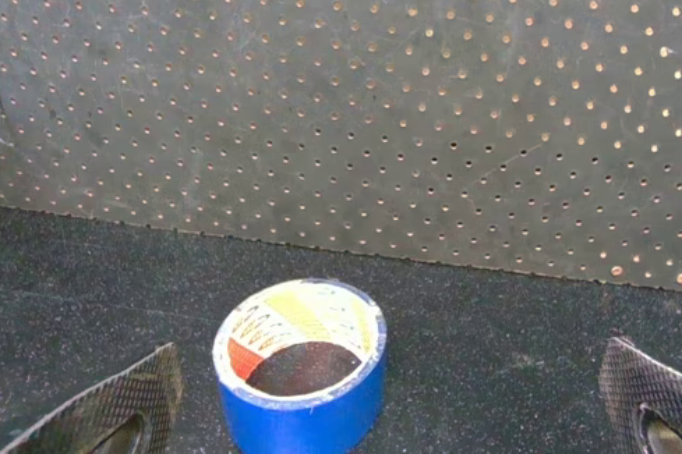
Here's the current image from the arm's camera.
### In a left-to-right scan of the image, is the pegboard located at (551, 117) met after or before the midpoint?
after

### Sweeping left in the camera image, does the gripper travel toward or away from the tape roll?
toward

### A person stands in front of the camera, facing it. Which of their hands, left or right, is nearer to the pegboard located at (551, 117)?
left

